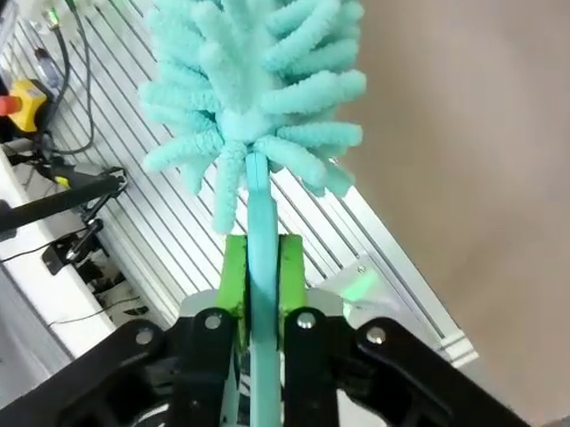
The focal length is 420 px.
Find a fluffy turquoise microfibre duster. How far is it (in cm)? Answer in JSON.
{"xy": [254, 22], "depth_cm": 11.4}
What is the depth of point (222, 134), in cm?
11.9
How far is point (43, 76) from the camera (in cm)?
73.6
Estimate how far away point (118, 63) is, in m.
0.662
